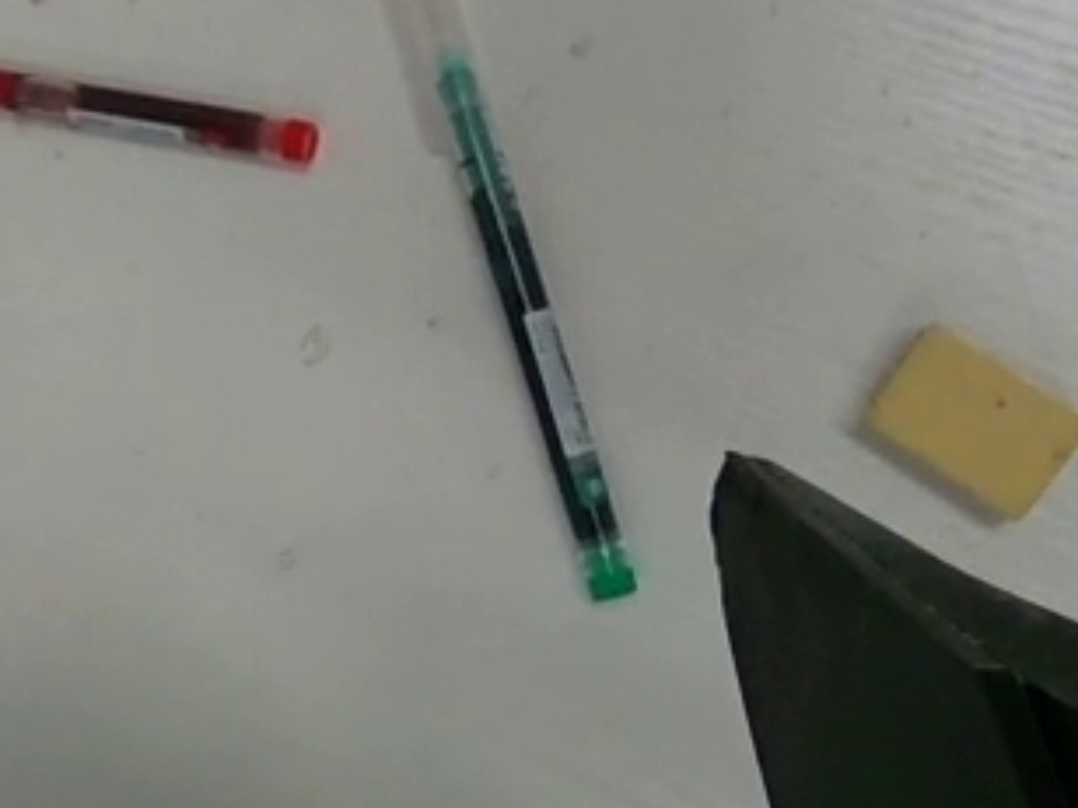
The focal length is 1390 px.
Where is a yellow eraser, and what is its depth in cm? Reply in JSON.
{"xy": [974, 417], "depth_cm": 24.6}
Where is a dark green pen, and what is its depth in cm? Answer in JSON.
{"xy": [530, 323], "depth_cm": 27.7}
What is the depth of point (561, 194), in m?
0.283
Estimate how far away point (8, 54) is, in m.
0.327
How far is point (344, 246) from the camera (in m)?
0.298
